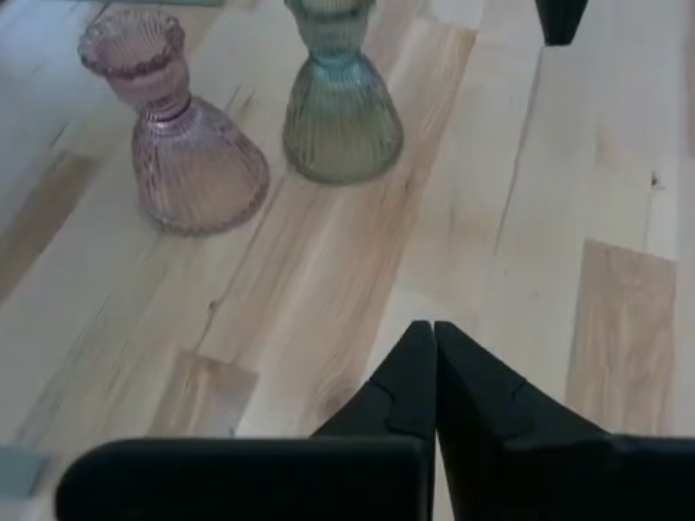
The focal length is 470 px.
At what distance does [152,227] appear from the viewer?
0.871 feet

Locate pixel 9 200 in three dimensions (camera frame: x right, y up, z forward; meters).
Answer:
(-0.189, 0.034, 0.281)

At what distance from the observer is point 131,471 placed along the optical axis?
37 millimetres

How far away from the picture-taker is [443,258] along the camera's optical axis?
245 millimetres

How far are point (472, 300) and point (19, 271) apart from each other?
23.5 centimetres

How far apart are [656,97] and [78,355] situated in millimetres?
370

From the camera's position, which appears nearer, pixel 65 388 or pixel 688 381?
pixel 688 381

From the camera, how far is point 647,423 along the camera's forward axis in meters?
0.197

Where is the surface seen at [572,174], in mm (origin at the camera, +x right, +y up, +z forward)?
(133, 51, 265)

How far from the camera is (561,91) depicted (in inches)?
11.74

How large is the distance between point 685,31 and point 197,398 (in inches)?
15.95

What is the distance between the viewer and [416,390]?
0.232 ft

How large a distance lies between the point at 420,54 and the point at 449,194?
120mm

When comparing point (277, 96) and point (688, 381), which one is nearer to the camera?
point (688, 381)

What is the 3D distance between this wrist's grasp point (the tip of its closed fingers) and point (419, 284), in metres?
0.132

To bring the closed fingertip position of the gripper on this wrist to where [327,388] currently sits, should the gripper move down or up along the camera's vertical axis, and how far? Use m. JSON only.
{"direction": "down", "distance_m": 0.039}

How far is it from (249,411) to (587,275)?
18.0 centimetres

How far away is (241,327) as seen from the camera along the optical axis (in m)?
0.235

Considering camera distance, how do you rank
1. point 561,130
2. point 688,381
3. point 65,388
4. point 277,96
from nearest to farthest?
point 688,381, point 65,388, point 561,130, point 277,96

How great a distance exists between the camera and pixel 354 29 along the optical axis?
227mm

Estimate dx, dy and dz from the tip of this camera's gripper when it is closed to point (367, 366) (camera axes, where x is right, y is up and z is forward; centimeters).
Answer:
(-1.1, -3.0, 11.3)

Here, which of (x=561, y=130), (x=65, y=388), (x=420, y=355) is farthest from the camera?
(x=561, y=130)

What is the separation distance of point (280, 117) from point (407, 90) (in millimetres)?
84

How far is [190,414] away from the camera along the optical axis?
0.711 feet

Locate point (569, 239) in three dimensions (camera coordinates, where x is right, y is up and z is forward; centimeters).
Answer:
(12.1, 1.1, 24.5)

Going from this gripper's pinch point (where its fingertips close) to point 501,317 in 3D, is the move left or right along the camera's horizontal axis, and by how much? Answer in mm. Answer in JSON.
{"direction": "right", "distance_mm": 56}

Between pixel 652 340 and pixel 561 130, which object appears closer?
pixel 652 340
